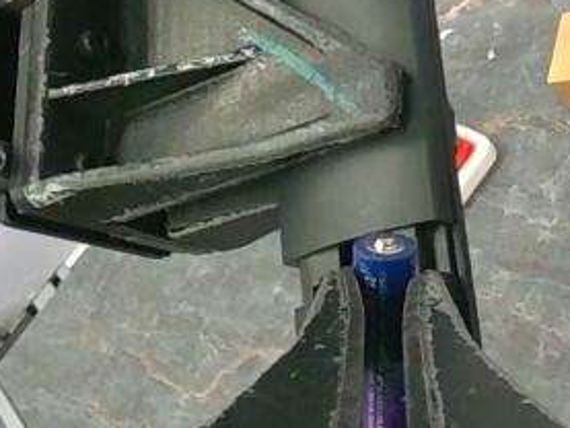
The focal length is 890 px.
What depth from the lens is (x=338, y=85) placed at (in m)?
0.167

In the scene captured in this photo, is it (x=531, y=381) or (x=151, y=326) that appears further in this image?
(x=151, y=326)

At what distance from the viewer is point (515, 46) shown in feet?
1.764

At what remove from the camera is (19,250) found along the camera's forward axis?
2.543 feet

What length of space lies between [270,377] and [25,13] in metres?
0.138

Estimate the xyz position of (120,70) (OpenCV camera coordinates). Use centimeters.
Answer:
(-3.6, -3.3, 20.7)

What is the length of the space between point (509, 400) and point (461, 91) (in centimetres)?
47.5

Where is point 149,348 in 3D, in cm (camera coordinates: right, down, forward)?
(-8.7, 8.9, 60.6)

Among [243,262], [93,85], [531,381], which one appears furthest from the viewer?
[243,262]

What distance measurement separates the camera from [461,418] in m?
0.084

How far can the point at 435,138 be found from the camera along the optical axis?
164 mm

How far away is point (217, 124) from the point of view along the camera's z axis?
185 millimetres

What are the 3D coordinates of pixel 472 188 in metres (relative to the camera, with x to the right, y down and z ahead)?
(0.107, -0.015, 0.496)

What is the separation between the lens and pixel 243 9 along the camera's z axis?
0.612 feet

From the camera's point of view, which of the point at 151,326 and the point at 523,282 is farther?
the point at 151,326

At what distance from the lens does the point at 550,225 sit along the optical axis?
0.455 meters

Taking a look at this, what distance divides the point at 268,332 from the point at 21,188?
36.3cm

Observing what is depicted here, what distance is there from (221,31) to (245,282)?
398 millimetres

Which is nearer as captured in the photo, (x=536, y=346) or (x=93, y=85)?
(x=93, y=85)

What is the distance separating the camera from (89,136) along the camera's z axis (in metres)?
0.202

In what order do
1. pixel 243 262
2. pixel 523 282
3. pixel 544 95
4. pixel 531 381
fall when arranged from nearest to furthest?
pixel 531 381, pixel 523 282, pixel 544 95, pixel 243 262

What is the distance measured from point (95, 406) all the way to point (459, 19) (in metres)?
0.352

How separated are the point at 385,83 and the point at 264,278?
416 millimetres
